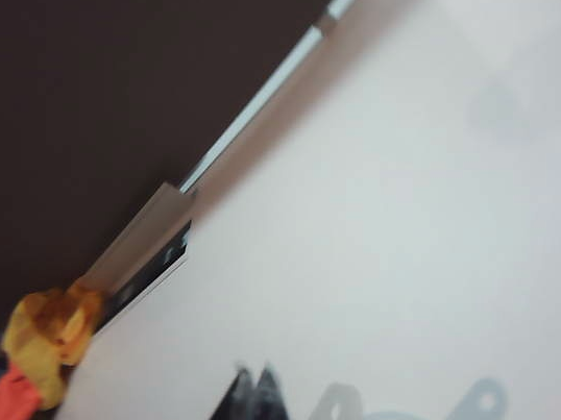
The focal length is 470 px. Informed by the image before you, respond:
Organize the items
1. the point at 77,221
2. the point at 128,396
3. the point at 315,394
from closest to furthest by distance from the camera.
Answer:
1. the point at 315,394
2. the point at 128,396
3. the point at 77,221

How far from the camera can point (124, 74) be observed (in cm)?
57.7

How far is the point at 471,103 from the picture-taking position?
1.002 ft

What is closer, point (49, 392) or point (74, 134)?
point (74, 134)

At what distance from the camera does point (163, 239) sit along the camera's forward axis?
30.21 inches

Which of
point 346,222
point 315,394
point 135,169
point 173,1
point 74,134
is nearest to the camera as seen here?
point 315,394

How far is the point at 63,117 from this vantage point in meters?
0.633

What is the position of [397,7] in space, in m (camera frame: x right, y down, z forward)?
(0.108, -0.187, 0.429)

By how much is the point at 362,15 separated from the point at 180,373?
1.385 ft

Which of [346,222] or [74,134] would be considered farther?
[74,134]

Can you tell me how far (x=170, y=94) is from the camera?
0.601 metres

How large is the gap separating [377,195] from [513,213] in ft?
0.382

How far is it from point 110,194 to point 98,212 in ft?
0.182

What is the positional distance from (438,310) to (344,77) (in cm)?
27.3

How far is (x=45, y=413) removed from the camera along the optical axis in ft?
2.873

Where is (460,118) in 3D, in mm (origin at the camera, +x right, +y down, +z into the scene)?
(120, -61, 309)

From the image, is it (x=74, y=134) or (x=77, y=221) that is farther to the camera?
(x=77, y=221)

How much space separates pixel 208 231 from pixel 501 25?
42.3 centimetres

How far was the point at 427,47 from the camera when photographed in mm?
369

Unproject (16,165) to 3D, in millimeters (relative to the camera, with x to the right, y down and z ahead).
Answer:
(-382, -65, 706)

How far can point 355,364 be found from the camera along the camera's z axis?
308 millimetres

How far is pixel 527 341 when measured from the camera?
0.722 ft

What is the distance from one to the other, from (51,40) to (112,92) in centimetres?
8.6
